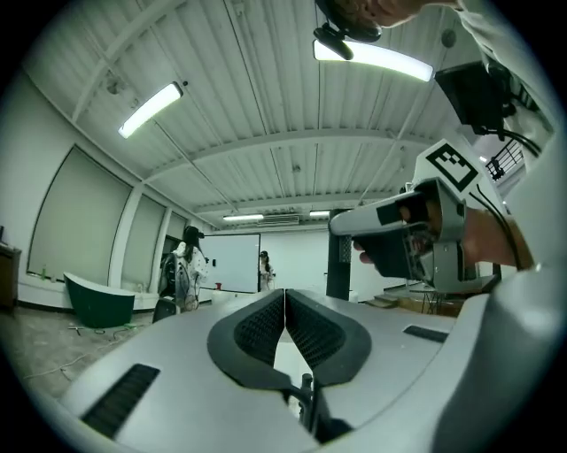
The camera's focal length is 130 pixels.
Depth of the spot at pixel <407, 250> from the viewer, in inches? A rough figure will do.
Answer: Roughly 5 in
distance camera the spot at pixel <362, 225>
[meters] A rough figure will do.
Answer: Roughly 0.15 m
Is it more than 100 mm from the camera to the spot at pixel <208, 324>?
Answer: No
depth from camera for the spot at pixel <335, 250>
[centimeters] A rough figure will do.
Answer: Roughly 18 cm
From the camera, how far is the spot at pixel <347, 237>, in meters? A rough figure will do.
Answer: Roughly 0.17 m
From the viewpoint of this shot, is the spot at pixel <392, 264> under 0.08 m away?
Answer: No
